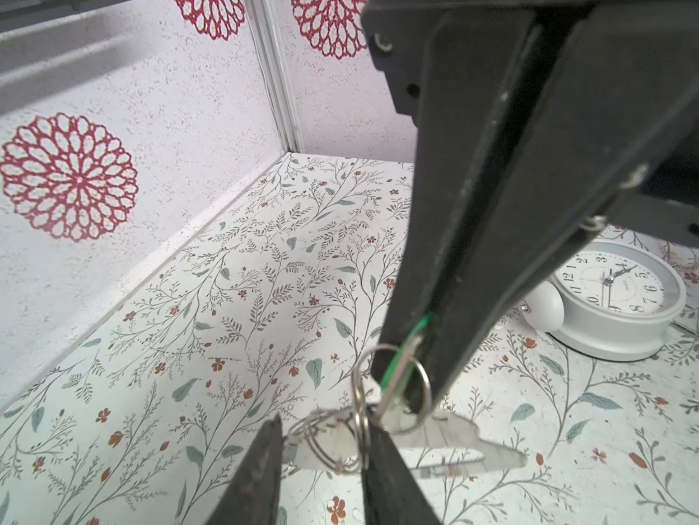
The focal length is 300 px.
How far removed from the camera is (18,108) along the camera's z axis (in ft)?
1.117

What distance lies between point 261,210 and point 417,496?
22.68 inches

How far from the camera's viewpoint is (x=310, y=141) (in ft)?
2.553

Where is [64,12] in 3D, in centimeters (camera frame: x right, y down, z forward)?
(-30.5, -25.1, 29.4)

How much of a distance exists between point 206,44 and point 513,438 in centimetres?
72.0

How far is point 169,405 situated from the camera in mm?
334

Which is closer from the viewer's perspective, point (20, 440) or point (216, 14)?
point (20, 440)

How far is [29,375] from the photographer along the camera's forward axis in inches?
15.23

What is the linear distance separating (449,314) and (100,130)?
0.573 metres

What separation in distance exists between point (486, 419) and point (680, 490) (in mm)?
129

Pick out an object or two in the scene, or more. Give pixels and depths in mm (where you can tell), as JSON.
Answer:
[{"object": "green tag", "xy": [415, 337], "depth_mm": 69}, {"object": "keys", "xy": [463, 438]}, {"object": "keyring", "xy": [358, 416]}]

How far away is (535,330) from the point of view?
0.349 metres

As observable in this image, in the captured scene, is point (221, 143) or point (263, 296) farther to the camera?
point (221, 143)

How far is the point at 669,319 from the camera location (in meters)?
0.293

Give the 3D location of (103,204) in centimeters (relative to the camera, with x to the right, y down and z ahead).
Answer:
(-39.4, -8.7, 44.9)

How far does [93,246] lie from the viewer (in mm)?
448

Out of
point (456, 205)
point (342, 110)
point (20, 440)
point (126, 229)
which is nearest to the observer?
point (456, 205)

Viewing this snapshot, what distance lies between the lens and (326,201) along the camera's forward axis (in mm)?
579
